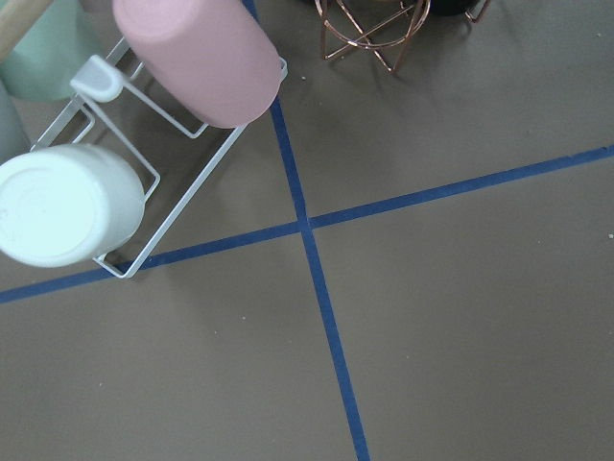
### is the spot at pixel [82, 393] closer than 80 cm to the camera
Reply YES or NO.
YES.

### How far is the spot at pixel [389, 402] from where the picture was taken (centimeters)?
~35.5 cm.

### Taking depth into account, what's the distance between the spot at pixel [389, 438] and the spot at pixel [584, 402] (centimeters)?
~15.9 cm.

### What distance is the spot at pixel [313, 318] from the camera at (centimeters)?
~36.3 cm.

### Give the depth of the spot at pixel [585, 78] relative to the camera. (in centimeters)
~38.7 cm.

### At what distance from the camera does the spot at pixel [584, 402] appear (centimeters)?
~35.5 cm.

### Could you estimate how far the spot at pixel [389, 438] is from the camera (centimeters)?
~35.2 cm.

